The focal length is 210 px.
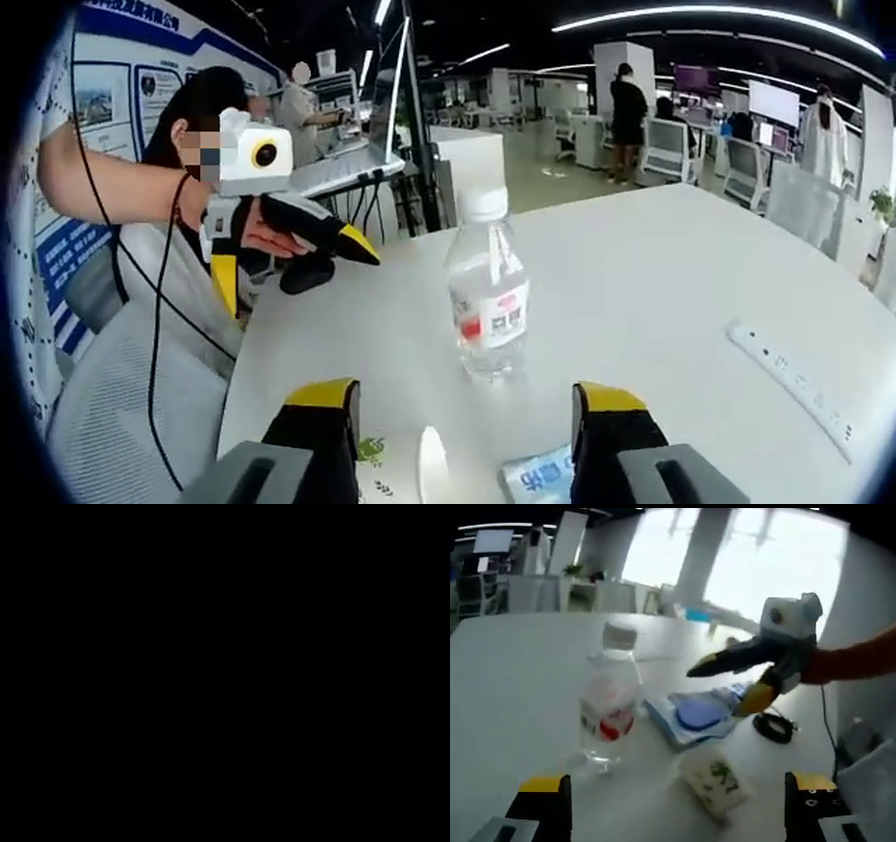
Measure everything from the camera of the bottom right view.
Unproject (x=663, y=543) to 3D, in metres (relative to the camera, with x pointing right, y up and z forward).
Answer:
(-0.167, 2.413, 3.282)

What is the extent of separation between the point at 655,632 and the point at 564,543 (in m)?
5.109

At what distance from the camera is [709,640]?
110.9 centimetres

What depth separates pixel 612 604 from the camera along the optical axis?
1.607 m

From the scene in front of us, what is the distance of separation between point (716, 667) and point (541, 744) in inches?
10.32

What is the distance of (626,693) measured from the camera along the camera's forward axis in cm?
19.2

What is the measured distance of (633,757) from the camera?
0.887 ft

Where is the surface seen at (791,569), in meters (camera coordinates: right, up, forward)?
(1.471, 1.346, 2.061)

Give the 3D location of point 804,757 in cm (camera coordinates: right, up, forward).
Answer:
(29.6, -18.0, 36.9)

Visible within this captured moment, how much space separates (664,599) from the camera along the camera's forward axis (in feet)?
6.583

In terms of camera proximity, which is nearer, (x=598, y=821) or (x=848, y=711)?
(x=598, y=821)

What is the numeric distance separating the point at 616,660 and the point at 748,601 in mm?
2750

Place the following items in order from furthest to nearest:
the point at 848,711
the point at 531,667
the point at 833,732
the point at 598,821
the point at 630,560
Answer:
the point at 630,560
the point at 848,711
the point at 833,732
the point at 531,667
the point at 598,821

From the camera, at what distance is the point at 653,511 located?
3322 mm

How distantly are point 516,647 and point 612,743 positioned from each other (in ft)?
1.533

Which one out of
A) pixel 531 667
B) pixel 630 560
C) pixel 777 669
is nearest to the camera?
pixel 777 669

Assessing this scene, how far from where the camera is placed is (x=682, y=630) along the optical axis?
44.49 inches

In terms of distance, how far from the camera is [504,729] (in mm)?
225

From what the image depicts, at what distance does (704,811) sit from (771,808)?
11.1 cm

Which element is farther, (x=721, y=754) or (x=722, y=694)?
(x=722, y=694)

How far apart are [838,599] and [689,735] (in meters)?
2.518

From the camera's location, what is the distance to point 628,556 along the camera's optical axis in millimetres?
3896

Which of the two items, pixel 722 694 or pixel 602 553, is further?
pixel 602 553
